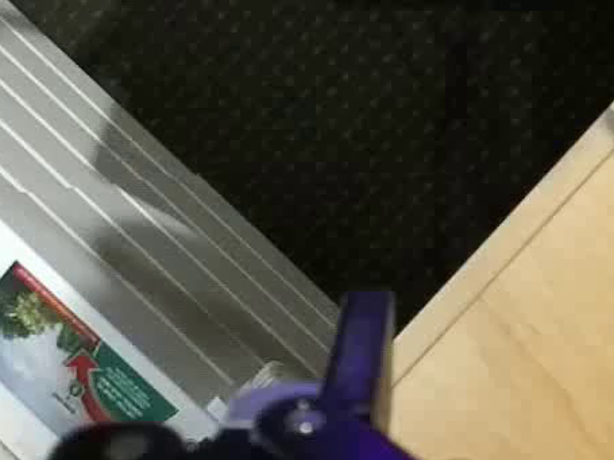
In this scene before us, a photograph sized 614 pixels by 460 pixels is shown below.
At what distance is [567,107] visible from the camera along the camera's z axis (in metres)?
1.230

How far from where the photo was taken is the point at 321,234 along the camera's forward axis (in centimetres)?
133.2

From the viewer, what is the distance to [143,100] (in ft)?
4.559

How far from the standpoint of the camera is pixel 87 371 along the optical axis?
74.2 cm

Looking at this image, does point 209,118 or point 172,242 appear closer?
point 172,242

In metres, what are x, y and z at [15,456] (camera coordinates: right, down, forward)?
(-0.203, 0.162, 0.760)

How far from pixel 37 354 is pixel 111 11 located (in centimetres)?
75.1

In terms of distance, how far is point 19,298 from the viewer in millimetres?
751

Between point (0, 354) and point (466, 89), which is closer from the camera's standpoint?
point (0, 354)

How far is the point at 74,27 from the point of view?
1411 millimetres

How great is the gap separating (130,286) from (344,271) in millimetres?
550

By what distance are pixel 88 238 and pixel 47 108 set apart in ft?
0.863

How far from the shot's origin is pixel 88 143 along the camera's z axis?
104.6 cm

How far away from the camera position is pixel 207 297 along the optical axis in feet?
3.001

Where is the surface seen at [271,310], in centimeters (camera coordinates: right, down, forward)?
(-3.2, 8.1, 101.0)

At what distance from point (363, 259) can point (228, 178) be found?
0.211 m

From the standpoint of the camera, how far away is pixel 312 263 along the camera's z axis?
134.1 cm

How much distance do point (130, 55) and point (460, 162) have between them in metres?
0.469

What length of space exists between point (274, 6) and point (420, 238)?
0.358m

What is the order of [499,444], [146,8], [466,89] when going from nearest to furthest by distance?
[499,444]
[466,89]
[146,8]

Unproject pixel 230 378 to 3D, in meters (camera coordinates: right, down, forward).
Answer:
(-0.057, 0.115, 0.790)

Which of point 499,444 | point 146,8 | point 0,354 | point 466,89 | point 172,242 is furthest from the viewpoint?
point 146,8
